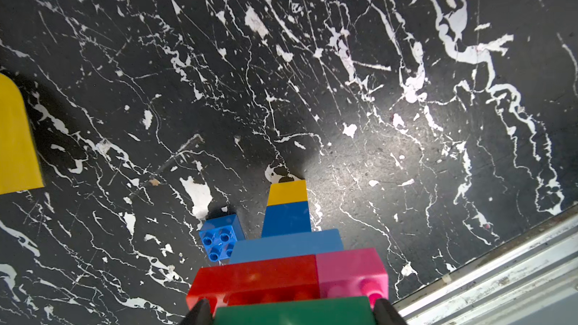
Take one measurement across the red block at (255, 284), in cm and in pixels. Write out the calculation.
Real size ≈ 6.1 cm
Edge pixels: (187, 293), (317, 277)
Apparent size = √((317 − 187)² + (293 − 277)²) = 131 px
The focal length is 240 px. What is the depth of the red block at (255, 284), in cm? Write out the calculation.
Depth = focal length × real size / apparent size = 240 × 6.1 / 131 = 11.2 cm
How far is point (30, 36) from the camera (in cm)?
17.6
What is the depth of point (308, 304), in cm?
9.2
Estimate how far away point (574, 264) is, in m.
0.248
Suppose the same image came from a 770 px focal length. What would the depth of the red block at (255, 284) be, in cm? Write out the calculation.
Depth = focal length × real size / apparent size = 770 × 6.1 / 131 = 35.9 cm
